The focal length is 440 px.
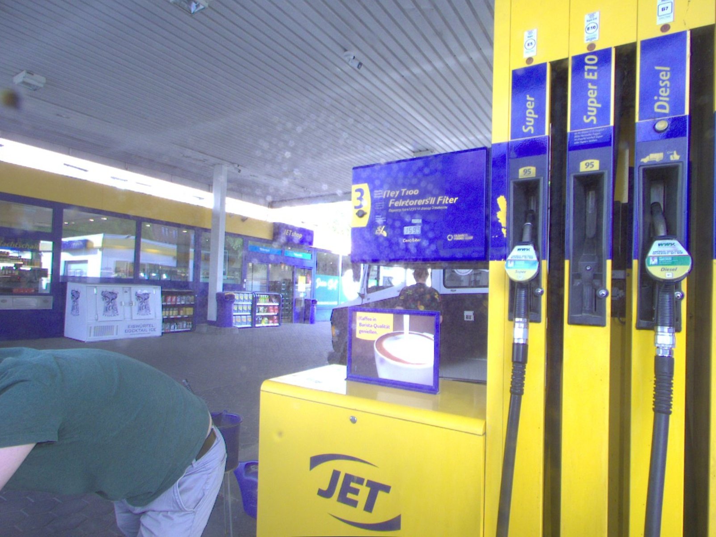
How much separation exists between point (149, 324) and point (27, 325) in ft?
7.76

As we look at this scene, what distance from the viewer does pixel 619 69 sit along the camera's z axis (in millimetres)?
1249

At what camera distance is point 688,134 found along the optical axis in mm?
1188

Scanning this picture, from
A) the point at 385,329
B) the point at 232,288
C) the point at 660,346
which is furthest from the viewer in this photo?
the point at 232,288

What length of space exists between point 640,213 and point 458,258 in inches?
20.7

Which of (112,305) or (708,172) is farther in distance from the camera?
(112,305)

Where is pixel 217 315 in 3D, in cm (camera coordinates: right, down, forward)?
(-397, 127, 1221)

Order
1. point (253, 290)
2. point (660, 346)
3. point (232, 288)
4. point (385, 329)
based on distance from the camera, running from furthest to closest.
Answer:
point (253, 290)
point (232, 288)
point (385, 329)
point (660, 346)

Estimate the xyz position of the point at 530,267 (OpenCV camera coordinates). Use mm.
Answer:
(425, -2, 1098)

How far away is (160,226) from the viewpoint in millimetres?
12607

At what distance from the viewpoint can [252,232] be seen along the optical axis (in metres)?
14.5

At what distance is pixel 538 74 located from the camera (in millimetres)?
1169

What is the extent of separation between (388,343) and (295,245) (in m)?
11.4

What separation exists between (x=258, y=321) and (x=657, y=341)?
459 inches

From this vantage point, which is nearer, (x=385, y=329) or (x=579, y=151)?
(x=579, y=151)

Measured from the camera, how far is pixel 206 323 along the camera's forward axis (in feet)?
42.5

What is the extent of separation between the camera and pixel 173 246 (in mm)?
17742

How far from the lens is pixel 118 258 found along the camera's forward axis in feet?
50.9

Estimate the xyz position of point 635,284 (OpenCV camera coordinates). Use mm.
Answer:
(710, 41, 1149)

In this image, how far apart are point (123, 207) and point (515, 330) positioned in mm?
9680

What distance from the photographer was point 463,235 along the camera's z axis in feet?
4.07

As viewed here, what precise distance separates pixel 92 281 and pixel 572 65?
11.3 m

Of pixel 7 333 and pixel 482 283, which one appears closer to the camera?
pixel 482 283
